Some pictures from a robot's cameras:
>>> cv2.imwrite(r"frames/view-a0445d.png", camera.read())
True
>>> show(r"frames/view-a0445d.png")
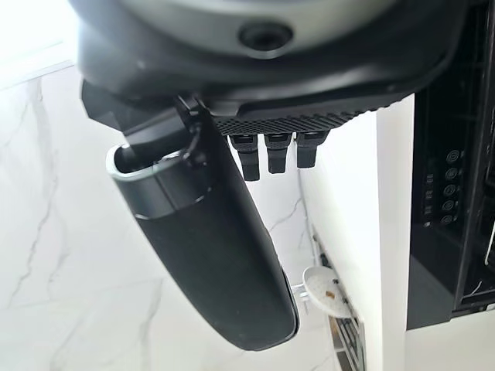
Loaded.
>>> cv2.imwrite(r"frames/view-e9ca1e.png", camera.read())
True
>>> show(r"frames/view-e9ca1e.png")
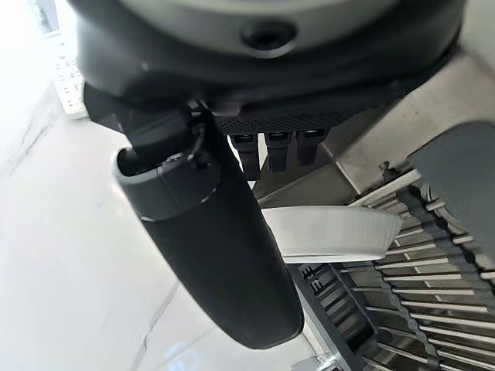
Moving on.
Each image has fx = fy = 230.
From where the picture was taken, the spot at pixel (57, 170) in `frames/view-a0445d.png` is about 70.0 cm away.
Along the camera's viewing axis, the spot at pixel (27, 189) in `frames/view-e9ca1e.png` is 49.3 cm out.
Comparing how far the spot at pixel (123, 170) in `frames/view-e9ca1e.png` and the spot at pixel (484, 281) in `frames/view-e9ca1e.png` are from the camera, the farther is the spot at pixel (484, 281) in `frames/view-e9ca1e.png`.
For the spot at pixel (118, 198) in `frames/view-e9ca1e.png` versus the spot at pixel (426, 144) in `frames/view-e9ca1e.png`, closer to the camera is the spot at pixel (426, 144) in `frames/view-e9ca1e.png`.
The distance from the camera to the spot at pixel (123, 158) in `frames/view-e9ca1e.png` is 6.3 cm.
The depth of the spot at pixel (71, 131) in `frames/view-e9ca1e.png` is 54.2 cm.
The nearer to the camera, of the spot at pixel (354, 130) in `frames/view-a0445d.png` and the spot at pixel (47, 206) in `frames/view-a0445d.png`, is the spot at pixel (354, 130) in `frames/view-a0445d.png`.
